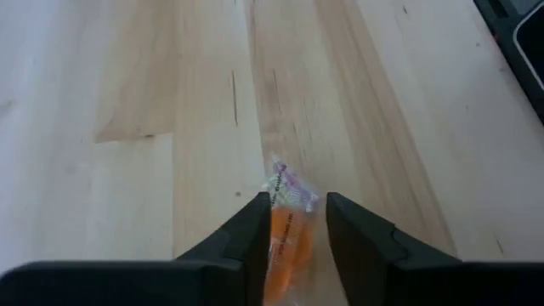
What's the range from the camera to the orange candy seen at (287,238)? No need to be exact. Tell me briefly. Roughly 0.12 m from the viewpoint.
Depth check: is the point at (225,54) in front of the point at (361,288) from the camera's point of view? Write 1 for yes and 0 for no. 0
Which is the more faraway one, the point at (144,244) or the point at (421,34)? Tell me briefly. The point at (421,34).
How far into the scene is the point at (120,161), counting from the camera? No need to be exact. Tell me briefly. 0.14 m from the camera.
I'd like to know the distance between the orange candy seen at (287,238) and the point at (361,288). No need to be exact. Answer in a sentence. My estimate is 0.05 m.
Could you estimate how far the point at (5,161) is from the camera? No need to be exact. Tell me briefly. 0.14 m.
